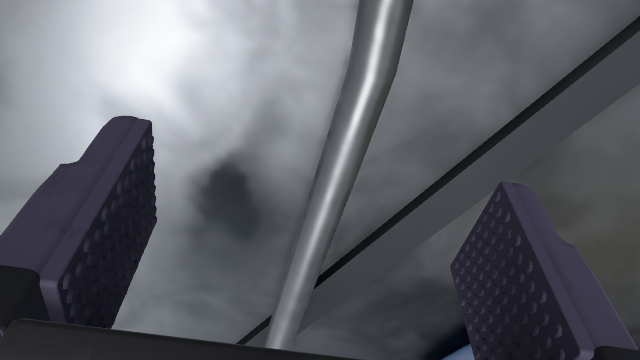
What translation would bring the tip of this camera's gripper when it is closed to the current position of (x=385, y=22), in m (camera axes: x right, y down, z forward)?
(0.026, -0.069, 0.046)

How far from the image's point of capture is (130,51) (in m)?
0.21

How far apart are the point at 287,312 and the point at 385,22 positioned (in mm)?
202

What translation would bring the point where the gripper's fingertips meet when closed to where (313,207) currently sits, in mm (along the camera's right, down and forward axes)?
(-4, 9, 113)

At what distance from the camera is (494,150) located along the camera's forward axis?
0.757 ft

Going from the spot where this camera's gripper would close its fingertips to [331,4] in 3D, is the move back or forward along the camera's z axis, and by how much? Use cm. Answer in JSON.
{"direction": "forward", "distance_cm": 6.2}

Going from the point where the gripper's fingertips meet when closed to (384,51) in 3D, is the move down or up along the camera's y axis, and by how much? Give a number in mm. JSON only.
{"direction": "up", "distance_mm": 60}

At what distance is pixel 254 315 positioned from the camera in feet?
1.11

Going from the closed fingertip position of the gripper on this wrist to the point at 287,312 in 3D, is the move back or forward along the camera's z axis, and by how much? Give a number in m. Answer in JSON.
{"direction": "forward", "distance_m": 0.170}

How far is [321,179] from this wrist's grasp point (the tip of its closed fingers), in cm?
10.1

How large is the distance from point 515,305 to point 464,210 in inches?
6.10

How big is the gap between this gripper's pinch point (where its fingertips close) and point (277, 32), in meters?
0.10

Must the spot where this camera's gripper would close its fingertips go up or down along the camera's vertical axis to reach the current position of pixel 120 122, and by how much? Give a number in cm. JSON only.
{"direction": "up", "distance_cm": 2.1}

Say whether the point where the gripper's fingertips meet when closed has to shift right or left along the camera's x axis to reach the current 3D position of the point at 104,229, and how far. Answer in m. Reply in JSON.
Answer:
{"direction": "left", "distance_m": 0.044}

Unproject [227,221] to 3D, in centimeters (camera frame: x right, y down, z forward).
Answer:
(-5.7, 2.6, 27.7)

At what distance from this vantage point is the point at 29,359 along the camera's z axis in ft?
0.19

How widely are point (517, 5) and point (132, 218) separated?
177 millimetres

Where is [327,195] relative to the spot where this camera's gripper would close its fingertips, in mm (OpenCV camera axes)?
(4, 2, 104)

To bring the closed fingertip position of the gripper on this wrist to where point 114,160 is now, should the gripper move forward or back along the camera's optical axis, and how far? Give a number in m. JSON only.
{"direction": "back", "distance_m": 0.032}

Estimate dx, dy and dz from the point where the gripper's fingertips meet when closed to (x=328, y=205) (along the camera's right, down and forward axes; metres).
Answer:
(0.004, 0.007, 0.108)
